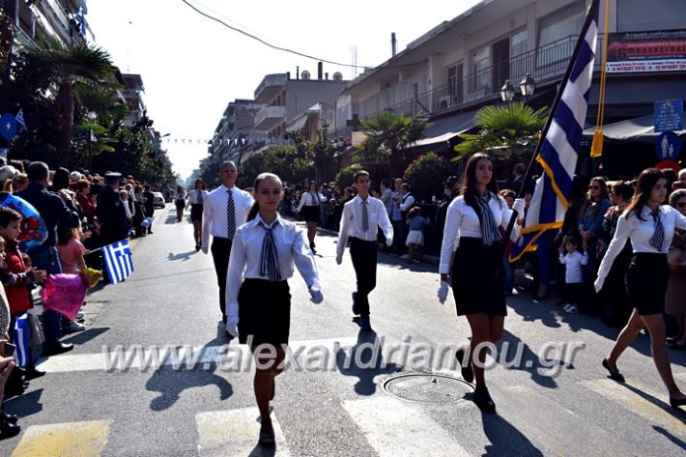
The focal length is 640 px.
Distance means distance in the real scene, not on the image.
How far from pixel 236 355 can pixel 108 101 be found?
56.8ft

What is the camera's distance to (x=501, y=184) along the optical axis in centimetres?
1473

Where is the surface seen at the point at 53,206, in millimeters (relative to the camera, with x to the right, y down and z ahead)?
(-2991, -230, 6602)

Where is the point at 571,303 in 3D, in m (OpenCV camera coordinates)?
(3.27, 1.08, 9.15)

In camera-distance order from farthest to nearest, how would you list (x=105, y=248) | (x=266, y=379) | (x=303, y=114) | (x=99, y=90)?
(x=303, y=114) → (x=99, y=90) → (x=105, y=248) → (x=266, y=379)

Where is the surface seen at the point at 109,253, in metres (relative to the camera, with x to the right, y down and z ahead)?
(-3.32, 0.36, 9.09)

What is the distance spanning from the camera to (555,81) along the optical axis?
1895cm

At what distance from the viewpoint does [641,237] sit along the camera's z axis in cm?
540

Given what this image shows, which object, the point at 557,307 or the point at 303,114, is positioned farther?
the point at 303,114

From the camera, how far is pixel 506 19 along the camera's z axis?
23.6m

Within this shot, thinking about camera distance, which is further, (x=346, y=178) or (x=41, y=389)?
(x=346, y=178)

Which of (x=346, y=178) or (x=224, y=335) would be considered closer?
(x=224, y=335)

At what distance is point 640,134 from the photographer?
1336cm

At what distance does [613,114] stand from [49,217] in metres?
17.3

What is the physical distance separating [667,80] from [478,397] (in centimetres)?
1762

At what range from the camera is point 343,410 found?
4.87m

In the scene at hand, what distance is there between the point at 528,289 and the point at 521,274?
70 centimetres

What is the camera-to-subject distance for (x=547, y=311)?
8.92 m

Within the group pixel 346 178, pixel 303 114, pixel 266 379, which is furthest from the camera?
pixel 303 114

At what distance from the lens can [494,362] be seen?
20.4 ft

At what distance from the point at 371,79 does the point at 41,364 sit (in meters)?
32.6

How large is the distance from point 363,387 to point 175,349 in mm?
2352

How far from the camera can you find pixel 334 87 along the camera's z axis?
7100 cm
